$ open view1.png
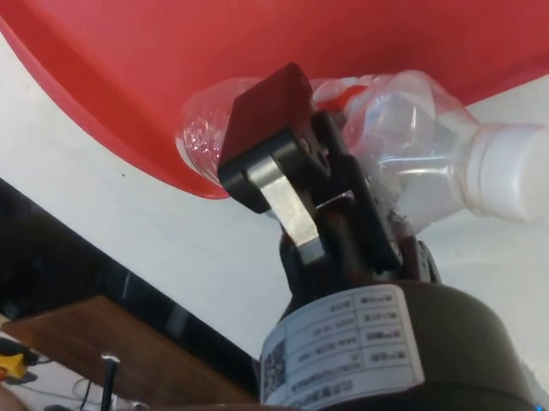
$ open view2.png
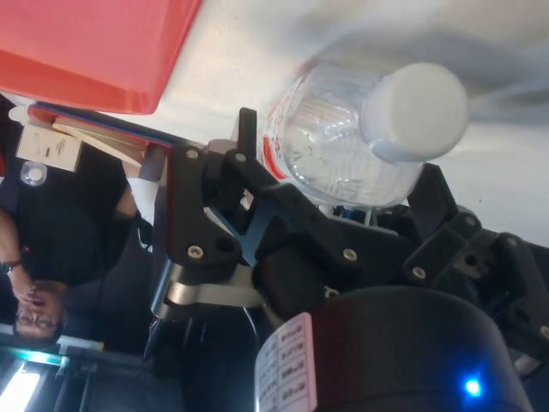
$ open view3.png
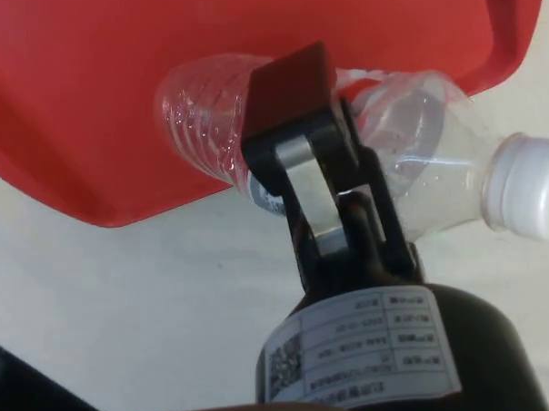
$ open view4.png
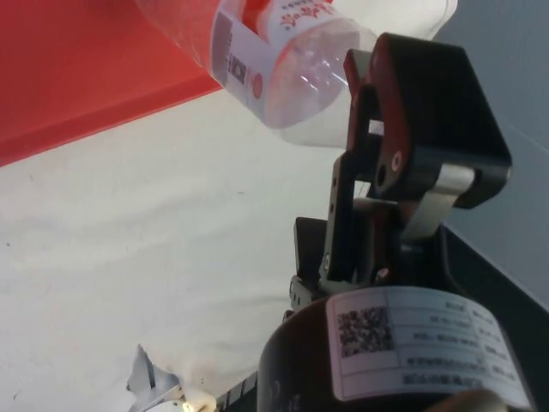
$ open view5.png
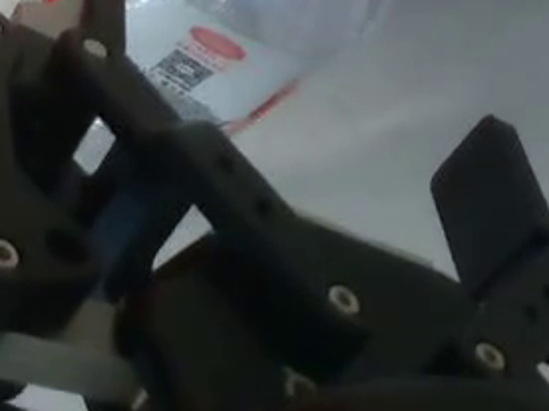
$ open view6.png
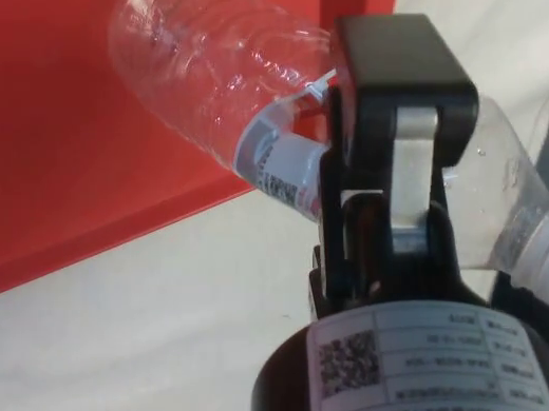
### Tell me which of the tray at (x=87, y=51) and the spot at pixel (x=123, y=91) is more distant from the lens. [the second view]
the spot at pixel (x=123, y=91)

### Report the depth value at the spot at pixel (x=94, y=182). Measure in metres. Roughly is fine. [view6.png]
0.38 metres

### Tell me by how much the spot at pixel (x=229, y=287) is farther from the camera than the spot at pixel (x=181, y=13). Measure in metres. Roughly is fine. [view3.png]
0.19 metres

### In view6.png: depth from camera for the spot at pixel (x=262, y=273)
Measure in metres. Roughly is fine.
0.52 metres

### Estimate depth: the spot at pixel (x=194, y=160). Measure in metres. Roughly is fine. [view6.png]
0.41 metres

